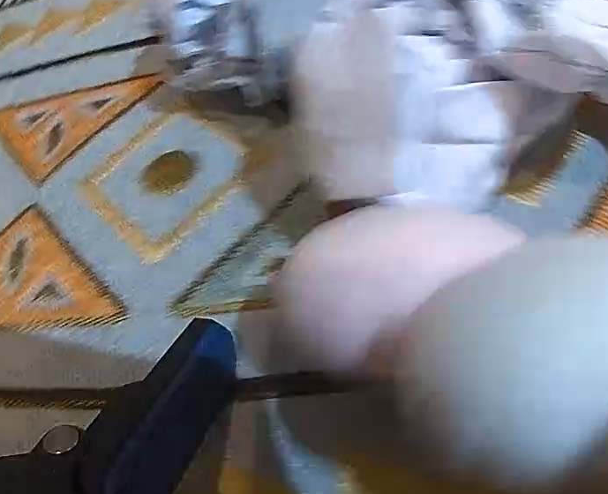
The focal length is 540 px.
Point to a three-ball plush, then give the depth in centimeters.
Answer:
(606, 357), 6.6 centimeters

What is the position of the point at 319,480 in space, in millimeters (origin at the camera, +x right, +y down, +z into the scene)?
(1, 52, 115)

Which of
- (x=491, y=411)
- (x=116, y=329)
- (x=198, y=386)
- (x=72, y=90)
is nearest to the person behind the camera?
(x=491, y=411)

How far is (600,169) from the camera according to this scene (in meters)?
0.138

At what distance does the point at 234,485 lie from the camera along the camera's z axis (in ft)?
0.385

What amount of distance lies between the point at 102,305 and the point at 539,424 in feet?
0.388

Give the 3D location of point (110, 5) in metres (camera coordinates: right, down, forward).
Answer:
(-0.094, -0.103, 0.221)

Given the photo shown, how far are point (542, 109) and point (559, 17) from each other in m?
0.030

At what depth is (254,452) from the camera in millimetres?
120

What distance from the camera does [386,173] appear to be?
114 millimetres

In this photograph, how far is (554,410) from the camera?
0.221 ft

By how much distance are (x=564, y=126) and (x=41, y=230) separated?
0.168 m

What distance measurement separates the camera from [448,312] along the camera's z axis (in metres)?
0.082

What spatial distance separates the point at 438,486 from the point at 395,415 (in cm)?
1.9

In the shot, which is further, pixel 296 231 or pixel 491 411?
pixel 296 231

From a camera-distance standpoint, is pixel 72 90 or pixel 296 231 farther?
pixel 72 90

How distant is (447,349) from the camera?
79 millimetres

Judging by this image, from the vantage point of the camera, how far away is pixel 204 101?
6.99 inches
